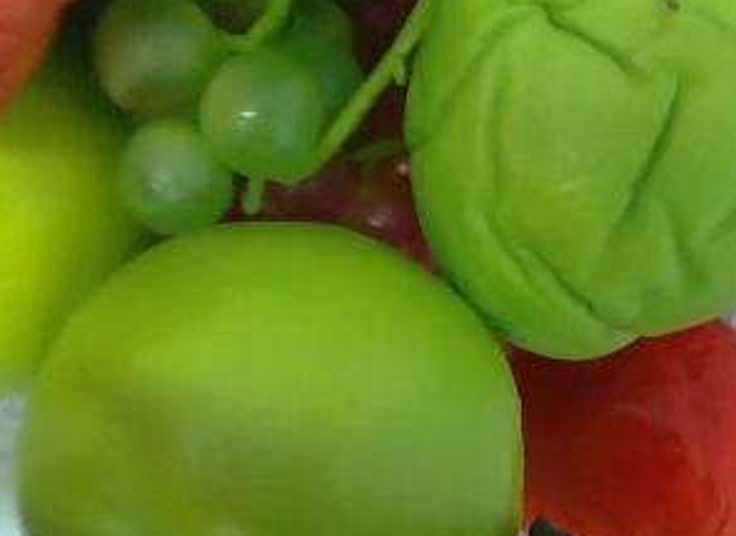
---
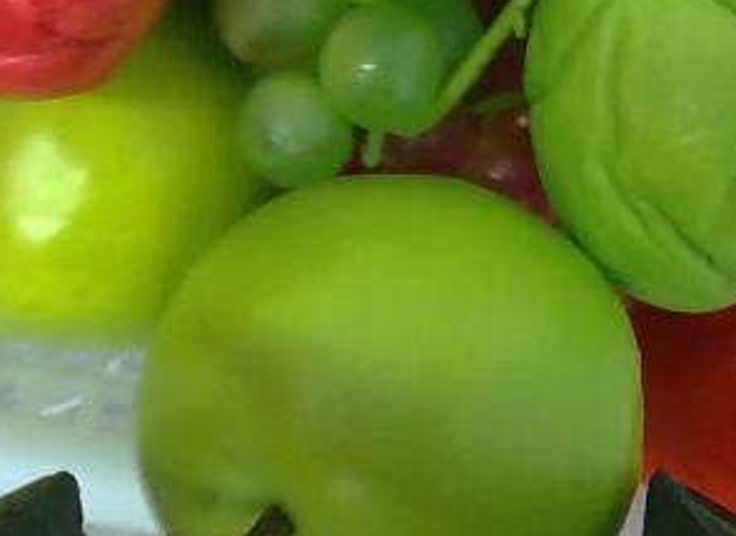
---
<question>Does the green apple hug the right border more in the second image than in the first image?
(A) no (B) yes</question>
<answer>(B)</answer>
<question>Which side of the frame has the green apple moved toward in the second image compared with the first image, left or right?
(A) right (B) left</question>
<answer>(A)</answer>
